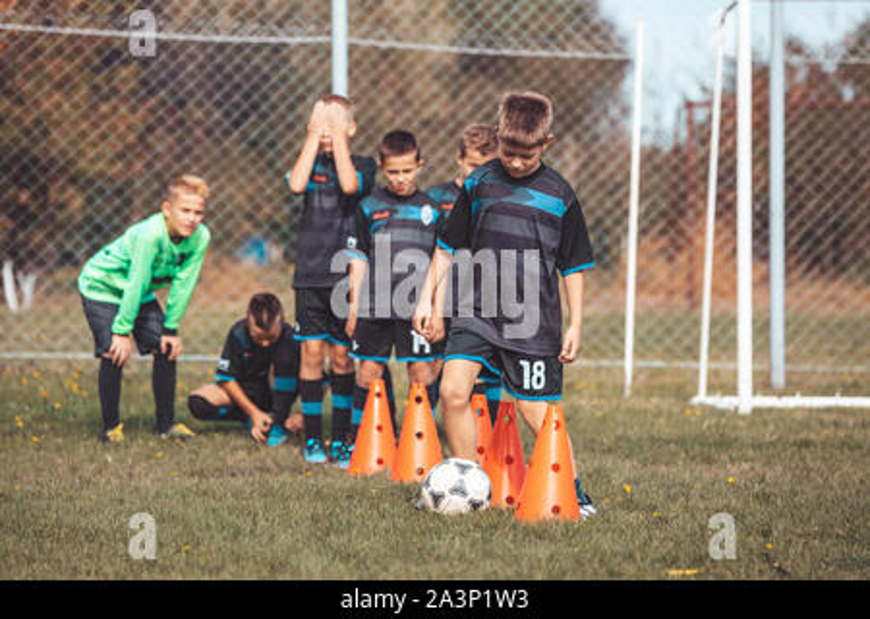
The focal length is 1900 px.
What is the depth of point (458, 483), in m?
7.398
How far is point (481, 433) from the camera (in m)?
9.254
